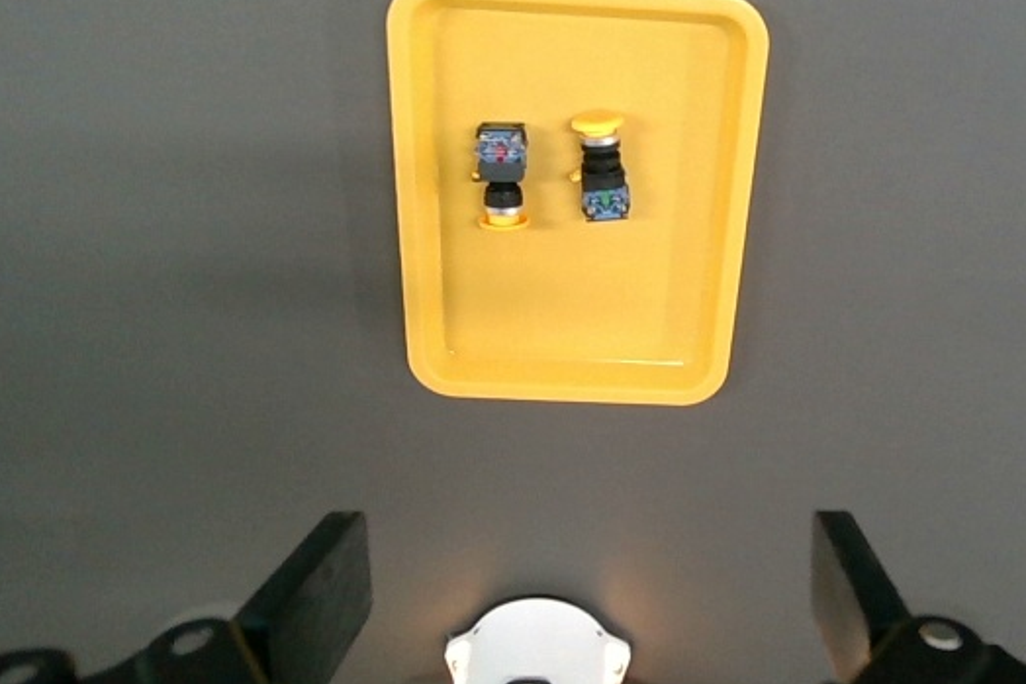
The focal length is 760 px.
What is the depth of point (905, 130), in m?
0.59
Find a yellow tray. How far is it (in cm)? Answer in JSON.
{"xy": [566, 306], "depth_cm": 64.0}
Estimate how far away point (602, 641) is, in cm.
76.1
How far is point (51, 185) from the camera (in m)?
0.59
